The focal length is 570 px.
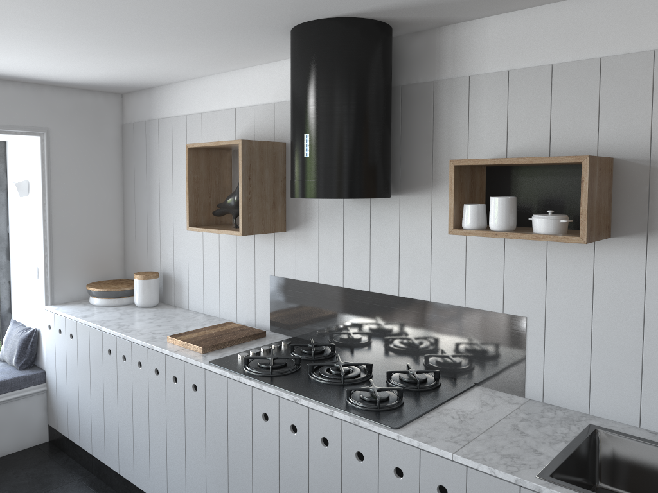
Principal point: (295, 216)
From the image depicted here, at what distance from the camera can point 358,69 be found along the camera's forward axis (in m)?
2.13

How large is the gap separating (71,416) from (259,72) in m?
2.33

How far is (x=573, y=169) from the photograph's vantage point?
1.92m

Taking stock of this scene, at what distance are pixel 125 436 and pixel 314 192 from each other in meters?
1.76

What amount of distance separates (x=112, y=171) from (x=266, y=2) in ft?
7.71

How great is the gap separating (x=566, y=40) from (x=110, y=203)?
3.02 m

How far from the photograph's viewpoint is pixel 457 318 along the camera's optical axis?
7.35ft

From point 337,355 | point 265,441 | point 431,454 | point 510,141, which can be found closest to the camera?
point 431,454

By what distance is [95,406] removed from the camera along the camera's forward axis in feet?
10.5

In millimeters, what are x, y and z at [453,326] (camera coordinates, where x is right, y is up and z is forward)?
(628, -439, 2255)

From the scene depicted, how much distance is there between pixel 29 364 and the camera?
12.1ft

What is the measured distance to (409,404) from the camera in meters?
2.00

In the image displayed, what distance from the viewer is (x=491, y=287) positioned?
2139mm

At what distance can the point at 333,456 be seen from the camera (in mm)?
1970

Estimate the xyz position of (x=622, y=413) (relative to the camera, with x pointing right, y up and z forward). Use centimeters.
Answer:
(106, -64, 185)

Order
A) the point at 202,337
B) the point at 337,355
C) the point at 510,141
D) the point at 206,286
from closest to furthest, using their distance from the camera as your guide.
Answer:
1. the point at 510,141
2. the point at 337,355
3. the point at 202,337
4. the point at 206,286

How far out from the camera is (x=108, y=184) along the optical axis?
3.91 meters

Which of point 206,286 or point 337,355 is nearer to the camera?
point 337,355

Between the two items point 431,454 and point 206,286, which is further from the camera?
point 206,286

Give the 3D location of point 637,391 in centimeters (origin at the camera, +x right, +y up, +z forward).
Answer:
(109, -56, 182)

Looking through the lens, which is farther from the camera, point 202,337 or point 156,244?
point 156,244

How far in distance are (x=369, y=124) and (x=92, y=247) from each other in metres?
2.43

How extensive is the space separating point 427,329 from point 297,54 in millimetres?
1229
